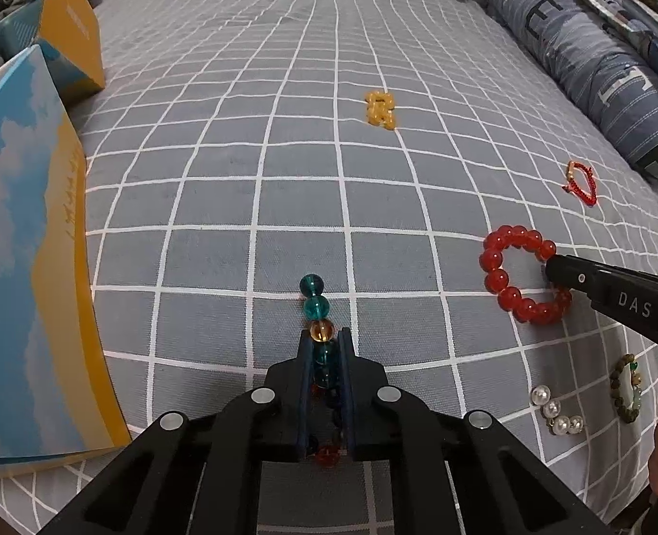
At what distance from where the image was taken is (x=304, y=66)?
0.869 feet

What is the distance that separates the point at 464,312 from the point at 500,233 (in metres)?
0.065

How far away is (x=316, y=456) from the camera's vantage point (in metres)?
0.103

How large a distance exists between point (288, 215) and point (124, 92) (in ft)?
0.897

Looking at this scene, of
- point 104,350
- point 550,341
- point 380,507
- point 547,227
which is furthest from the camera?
point 547,227

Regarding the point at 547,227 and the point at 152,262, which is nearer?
the point at 152,262

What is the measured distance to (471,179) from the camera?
0.642 feet

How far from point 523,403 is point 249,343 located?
0.487 ft

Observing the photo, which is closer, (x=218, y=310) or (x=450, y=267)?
(x=218, y=310)

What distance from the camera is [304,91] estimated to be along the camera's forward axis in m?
0.232

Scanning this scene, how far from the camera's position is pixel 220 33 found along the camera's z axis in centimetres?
33.4

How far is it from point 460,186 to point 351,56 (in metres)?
0.241

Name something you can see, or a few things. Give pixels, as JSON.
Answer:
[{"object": "yellow bead bracelet", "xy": [381, 110]}, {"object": "sky-print box", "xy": [5, 262]}, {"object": "yellow box", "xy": [70, 32]}, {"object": "multicoloured glass-bead bracelet", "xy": [317, 308]}, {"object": "wooden bead bracelet", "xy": [626, 394]}, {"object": "pillow", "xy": [604, 66]}]

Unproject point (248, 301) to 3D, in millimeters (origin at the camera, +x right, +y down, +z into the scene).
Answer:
(-39, 16, 137)

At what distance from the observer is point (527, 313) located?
14.5cm

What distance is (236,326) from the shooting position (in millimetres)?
131

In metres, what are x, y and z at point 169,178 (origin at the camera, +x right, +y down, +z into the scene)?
(-0.104, -0.058, 0.166)

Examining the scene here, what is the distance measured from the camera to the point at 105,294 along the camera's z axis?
0.130 m
